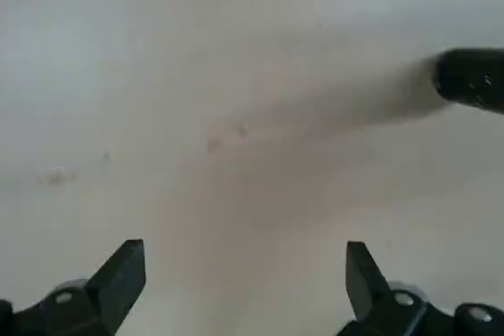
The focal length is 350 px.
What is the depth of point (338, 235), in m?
0.587
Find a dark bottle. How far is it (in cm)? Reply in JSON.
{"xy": [500, 80], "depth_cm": 42.9}
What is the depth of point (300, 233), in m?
0.572
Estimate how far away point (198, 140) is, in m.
0.501
